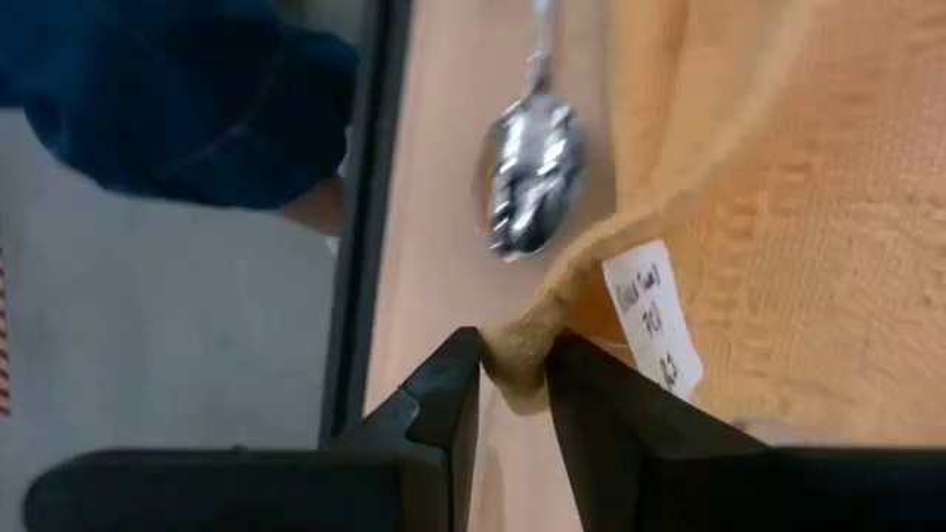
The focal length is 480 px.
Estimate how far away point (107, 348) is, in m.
1.224
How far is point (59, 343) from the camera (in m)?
1.279
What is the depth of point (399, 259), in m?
0.179
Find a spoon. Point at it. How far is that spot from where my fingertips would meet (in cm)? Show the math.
Where the fingertips would meet: pixel (516, 348), depth ≈ 10.9 cm
Spoon: pixel (534, 163), depth ≈ 14.5 cm
Ahead = object depth - fingertip depth = 14.5 - 10.9 = 3.6 cm
Right of the fingertips ≈ 0.9 cm
Down from the fingertips ≈ -5.0 cm
Straight-line distance = √(ahead² + right² + down²) = √(3.6² + 0.9² + (-5.0)²) = 6.2 cm
